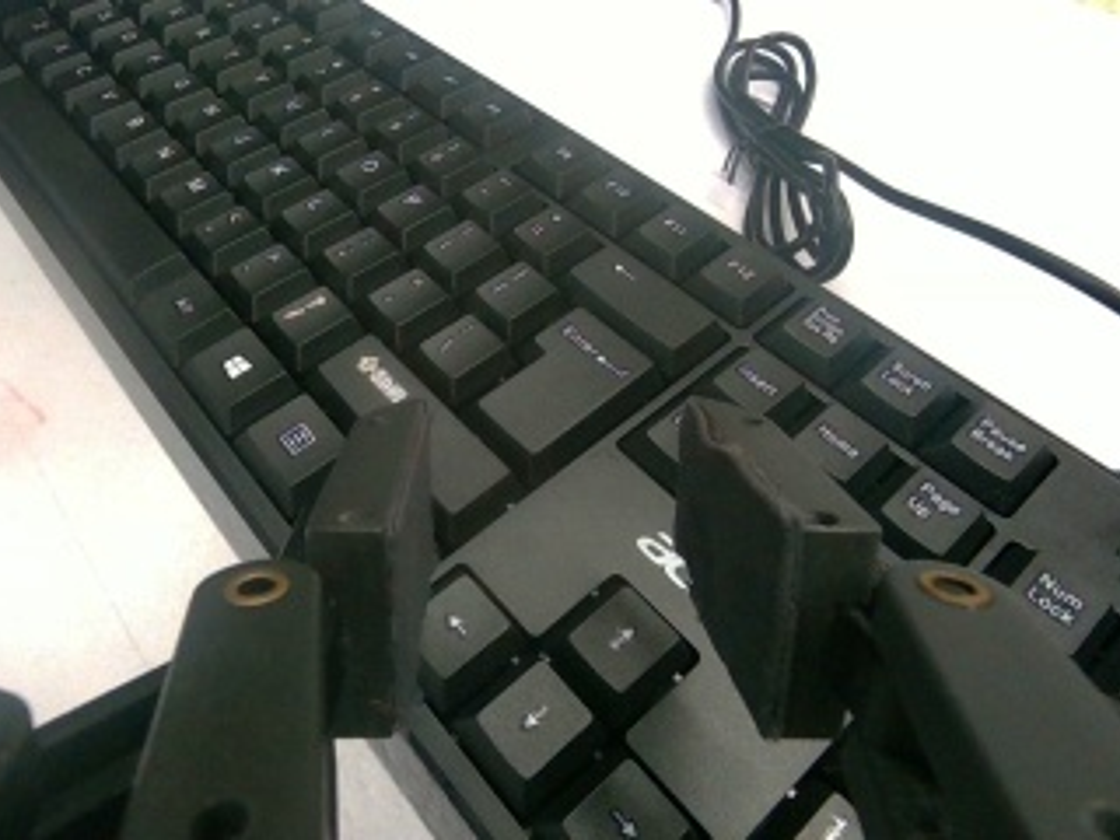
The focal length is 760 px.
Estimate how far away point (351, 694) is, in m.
0.074
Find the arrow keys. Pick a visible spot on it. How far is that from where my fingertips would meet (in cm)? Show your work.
Where the fingertips would meet: pixel (549, 463), depth ≈ 11.2 cm
Arrow keys: pixel (572, 638), depth ≈ 12.1 cm
Forward = object depth - fingertip depth = 12.1 - 11.2 = 0.9 cm
Right of the fingertips ≈ 0.4 cm
Down from the fingertips ≈ 2.9 cm
Straight-line distance = √(forward² + right² + down²) = √(0.9² + 0.4² + 2.9²) = 3.1 cm
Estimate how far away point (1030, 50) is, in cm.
27.3
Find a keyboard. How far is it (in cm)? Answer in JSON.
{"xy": [327, 173], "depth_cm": 19.7}
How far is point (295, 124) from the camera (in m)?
0.206
